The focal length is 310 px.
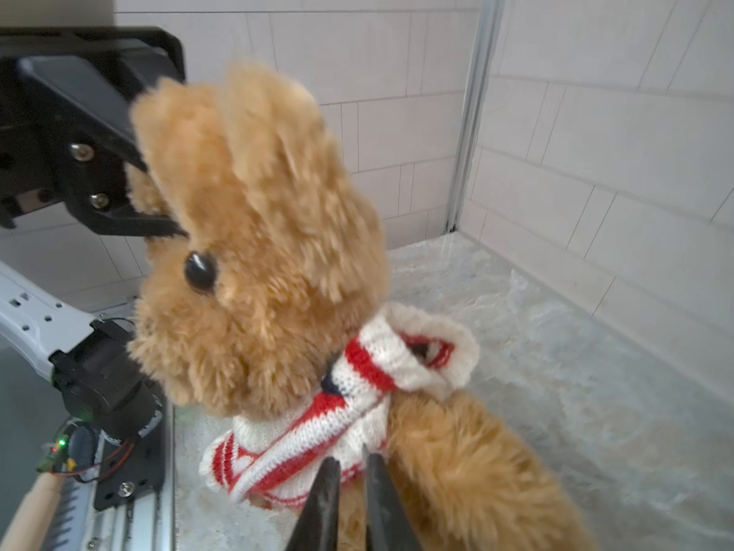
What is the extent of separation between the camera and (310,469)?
115 mm

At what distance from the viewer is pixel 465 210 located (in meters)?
0.870

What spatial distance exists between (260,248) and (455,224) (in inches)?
34.19

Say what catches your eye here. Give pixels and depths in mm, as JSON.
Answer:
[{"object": "red-and-white striped sweater", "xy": [303, 439], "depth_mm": 104}]

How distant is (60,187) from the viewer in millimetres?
132

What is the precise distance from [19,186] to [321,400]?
15.0cm

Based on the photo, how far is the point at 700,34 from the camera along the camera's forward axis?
0.449m

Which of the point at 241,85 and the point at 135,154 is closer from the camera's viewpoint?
the point at 241,85

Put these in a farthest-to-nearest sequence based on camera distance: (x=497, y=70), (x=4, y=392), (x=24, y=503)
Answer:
(x=497, y=70) > (x=4, y=392) > (x=24, y=503)

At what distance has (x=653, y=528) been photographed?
0.334 m

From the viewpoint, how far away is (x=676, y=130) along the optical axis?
1.579 feet

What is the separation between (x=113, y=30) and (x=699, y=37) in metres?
0.645

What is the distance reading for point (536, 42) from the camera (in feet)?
2.055

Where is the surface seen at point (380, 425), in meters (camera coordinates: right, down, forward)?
(0.004, 0.048, 0.104)

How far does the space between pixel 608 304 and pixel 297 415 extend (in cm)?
67.4

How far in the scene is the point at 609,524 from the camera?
33.5 cm

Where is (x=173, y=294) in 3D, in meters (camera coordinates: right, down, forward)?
(-0.065, 0.006, 0.099)

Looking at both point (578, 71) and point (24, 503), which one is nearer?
point (24, 503)
